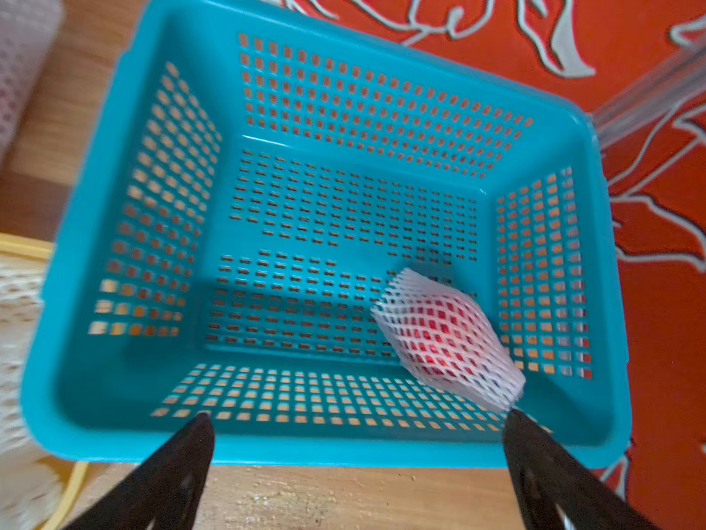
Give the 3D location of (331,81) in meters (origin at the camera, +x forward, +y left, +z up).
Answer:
(0.238, 0.017, 0.139)

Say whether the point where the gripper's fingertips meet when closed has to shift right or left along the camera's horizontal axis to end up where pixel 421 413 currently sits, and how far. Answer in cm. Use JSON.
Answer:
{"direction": "right", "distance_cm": 4.3}

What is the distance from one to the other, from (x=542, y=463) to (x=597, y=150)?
0.261 metres

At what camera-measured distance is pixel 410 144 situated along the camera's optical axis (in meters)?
0.286

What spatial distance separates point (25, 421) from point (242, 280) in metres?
0.147

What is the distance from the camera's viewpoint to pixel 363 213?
0.300m

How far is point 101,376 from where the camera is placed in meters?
0.163

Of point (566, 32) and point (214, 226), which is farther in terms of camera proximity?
point (566, 32)

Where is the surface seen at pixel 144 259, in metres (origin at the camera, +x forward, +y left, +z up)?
(0.195, 0.135, 0.004)

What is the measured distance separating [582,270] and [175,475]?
27.7 cm

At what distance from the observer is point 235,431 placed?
153 mm

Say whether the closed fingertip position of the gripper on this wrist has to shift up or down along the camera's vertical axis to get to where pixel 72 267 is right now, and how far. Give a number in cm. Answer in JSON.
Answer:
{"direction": "up", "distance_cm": 4.7}

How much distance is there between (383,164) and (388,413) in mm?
222

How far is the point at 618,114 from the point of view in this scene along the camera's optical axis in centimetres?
37.2

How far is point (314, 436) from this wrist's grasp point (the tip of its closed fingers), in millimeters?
75

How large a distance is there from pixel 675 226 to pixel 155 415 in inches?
19.15

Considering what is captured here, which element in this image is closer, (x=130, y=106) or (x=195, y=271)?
(x=130, y=106)

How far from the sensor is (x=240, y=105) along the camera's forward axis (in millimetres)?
264

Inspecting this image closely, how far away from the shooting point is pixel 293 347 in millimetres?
262

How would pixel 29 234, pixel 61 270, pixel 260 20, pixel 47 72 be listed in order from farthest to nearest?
1. pixel 47 72
2. pixel 29 234
3. pixel 260 20
4. pixel 61 270

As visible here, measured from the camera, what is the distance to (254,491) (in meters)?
0.238

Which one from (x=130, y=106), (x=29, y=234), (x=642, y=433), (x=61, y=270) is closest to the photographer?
(x=61, y=270)

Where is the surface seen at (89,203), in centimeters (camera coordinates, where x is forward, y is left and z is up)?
(16.0, 14.0, 3.0)

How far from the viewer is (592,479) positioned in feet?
0.218

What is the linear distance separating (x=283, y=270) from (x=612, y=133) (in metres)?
0.459

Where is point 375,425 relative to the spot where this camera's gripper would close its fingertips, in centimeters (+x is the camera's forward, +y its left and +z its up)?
(8.3, -1.1, -4.0)

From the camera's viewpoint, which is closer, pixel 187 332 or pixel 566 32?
pixel 187 332
